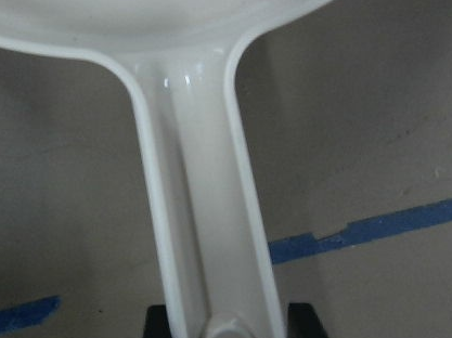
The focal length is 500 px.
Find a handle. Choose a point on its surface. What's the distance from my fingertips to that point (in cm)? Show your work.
Where the fingertips would meet: at (229, 337), depth ≈ 16.0 cm
Handle: at (222, 301), depth ≈ 14.5 cm
Forward = object depth − fingertip depth = 14.5 − 16.0 = -1.5 cm
Right of the fingertips ≈ -0.3 cm
Down from the fingertips ≈ -1.6 cm
Distance = √(forward² + right² + down²) = √((-1.5)² + (-0.3)² + (-1.6)²) = 2.2 cm
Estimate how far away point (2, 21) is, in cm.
19.9
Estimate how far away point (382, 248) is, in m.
0.222
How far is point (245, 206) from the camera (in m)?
0.144
